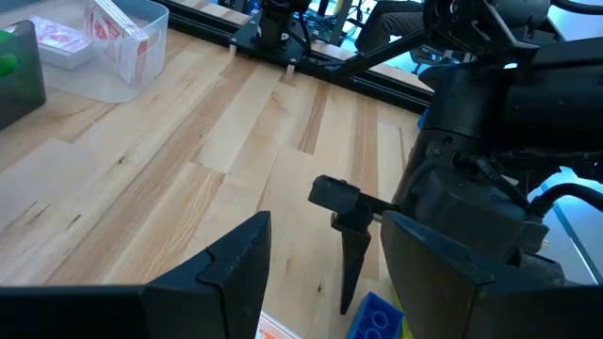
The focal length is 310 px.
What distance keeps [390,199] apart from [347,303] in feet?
0.56

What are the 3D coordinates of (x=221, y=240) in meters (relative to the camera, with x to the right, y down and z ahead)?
(-0.021, 0.018, 0.080)

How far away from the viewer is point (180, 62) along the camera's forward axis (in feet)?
1.54

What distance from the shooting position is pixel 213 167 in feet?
1.10

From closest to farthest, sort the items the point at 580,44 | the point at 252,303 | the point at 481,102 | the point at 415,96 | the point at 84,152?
1. the point at 252,303
2. the point at 580,44
3. the point at 481,102
4. the point at 84,152
5. the point at 415,96

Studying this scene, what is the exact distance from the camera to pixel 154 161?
320 mm

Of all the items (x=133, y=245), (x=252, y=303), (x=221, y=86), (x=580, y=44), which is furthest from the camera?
(x=221, y=86)

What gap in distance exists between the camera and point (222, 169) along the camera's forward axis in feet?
1.11

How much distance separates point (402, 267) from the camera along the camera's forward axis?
8.9 cm

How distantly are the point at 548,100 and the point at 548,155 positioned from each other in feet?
0.11

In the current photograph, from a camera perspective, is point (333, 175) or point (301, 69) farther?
point (301, 69)

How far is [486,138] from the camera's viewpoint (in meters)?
0.21

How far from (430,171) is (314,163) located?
0.20 meters

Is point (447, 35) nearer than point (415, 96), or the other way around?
point (447, 35)

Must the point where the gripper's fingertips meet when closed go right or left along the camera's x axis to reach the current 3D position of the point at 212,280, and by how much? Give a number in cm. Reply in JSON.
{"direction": "left", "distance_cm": 2.8}

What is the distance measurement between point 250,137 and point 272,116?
0.212 feet

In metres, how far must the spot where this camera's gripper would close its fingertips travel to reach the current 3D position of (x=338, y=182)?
0.11

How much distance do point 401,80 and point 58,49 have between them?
0.57 metres

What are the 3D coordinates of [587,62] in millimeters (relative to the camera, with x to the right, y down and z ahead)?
(152, -59, 162)

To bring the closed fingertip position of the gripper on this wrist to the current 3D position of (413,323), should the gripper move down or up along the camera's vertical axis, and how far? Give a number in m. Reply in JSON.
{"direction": "down", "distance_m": 0.023}

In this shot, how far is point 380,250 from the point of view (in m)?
0.32

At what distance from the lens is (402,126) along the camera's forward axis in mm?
516

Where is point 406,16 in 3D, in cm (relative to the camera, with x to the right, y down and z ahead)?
(63.1, -95.5, 185.2)

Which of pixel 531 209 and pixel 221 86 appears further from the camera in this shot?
pixel 221 86

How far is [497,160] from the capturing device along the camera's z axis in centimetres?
20.9

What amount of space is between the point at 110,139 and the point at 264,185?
0.563 ft

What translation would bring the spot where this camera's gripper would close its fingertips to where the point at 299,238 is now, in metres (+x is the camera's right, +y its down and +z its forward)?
(-0.014, 0.046, 0.191)
